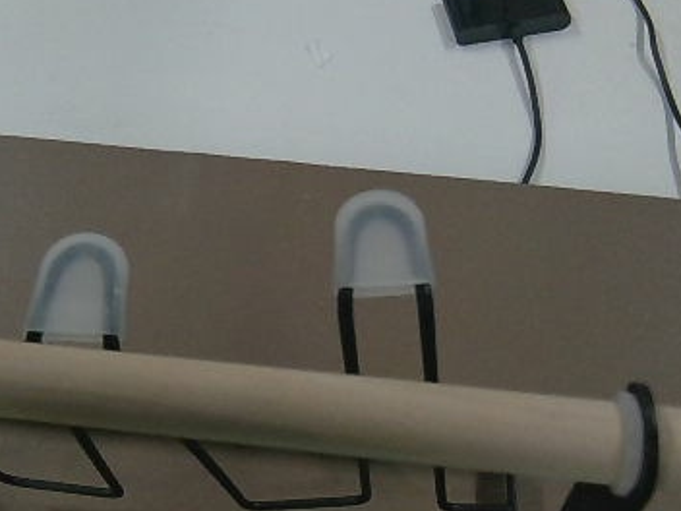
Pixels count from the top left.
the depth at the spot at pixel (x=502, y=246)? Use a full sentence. In this image, the depth of the spot at pixel (x=502, y=246) is roughly 37.9cm.
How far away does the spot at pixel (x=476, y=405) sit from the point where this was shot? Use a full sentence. Seen from the camera, the spot at pixel (x=476, y=405) lies at a depth of 14.9cm.
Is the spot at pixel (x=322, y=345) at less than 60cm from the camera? yes
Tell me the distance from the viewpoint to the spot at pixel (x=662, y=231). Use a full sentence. The spot at pixel (x=662, y=231) sits 38.0cm from the camera.
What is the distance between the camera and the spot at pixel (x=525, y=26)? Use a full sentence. The distance between the lens and the spot at pixel (x=525, y=26) is 59.2cm.
